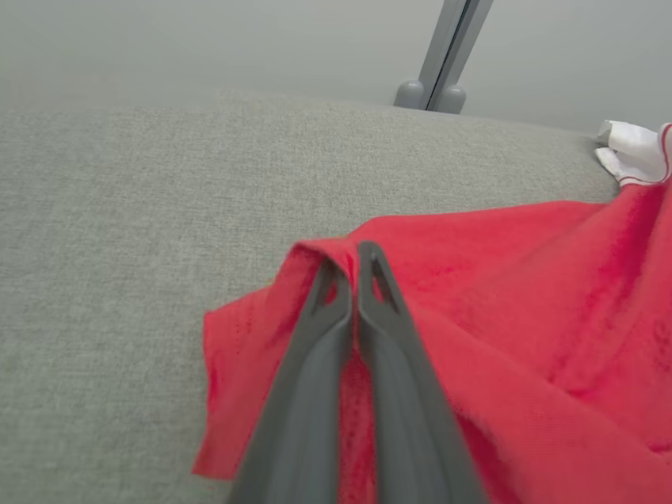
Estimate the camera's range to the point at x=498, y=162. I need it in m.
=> Depth: 0.267 m.
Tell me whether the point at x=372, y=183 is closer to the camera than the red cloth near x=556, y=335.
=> no
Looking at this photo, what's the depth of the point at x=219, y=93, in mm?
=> Its depth is about 285 mm.
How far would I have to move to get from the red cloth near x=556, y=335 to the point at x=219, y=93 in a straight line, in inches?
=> approx 10.5 in
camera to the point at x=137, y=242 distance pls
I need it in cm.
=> The camera is 18.6 cm from the point at x=137, y=242.
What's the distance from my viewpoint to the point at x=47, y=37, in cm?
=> Maybe 50.7 cm.
